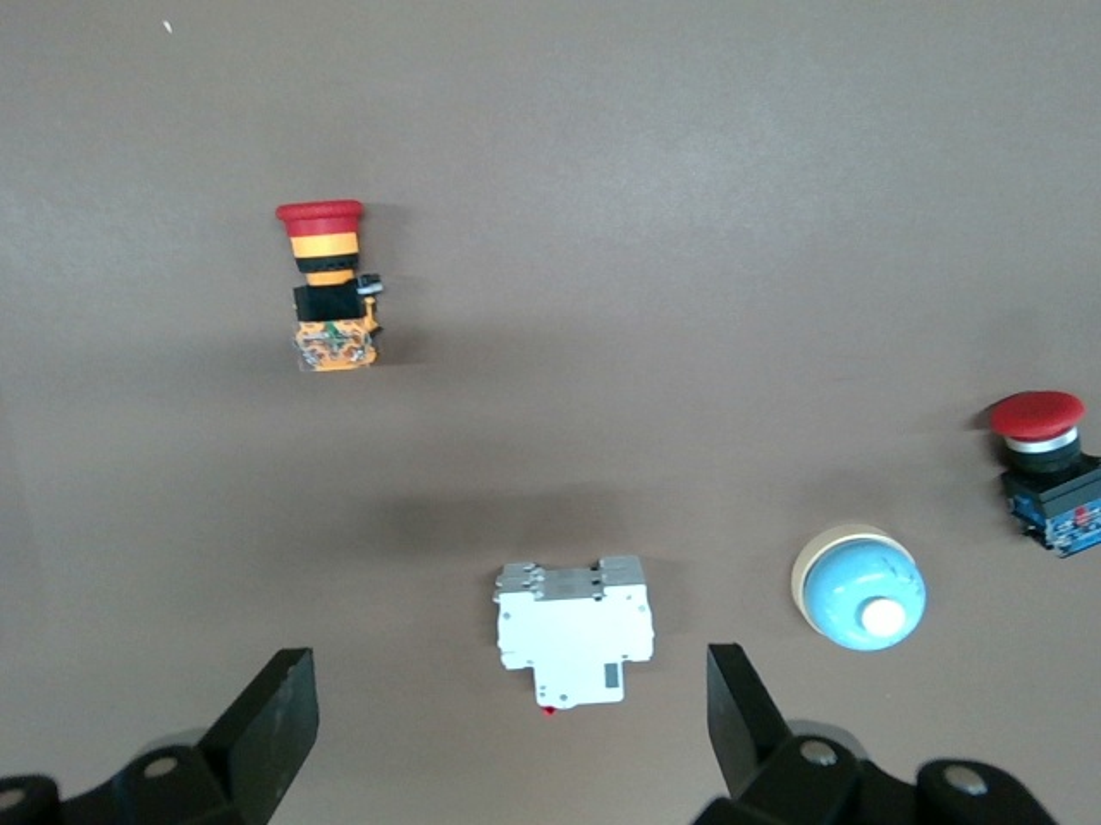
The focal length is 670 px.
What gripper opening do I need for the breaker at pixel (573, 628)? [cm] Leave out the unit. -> 7.9
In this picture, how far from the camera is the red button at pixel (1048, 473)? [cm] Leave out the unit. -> 32.9
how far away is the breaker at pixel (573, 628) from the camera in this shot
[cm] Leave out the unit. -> 33.3
